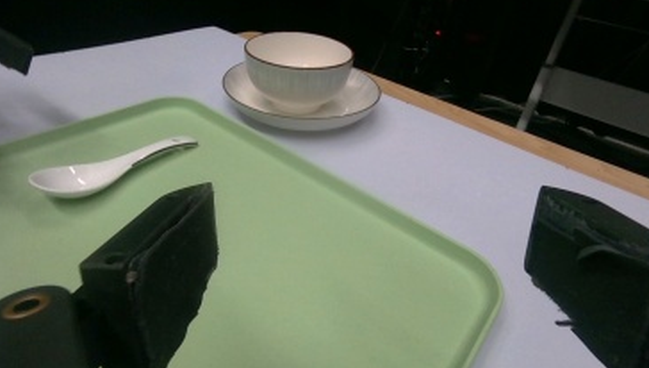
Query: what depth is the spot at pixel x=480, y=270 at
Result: 0.266 m
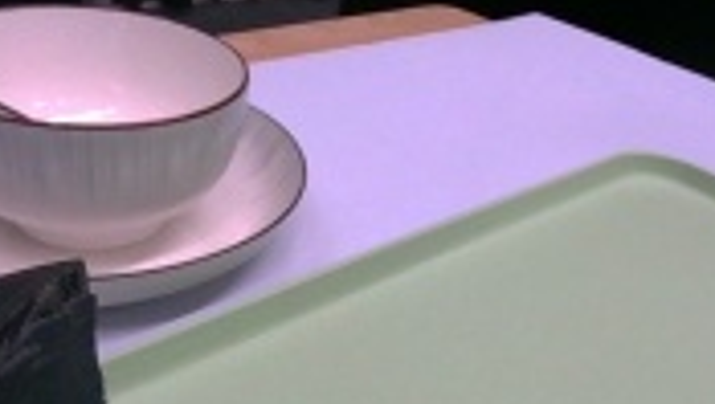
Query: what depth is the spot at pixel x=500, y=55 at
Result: 0.641 m
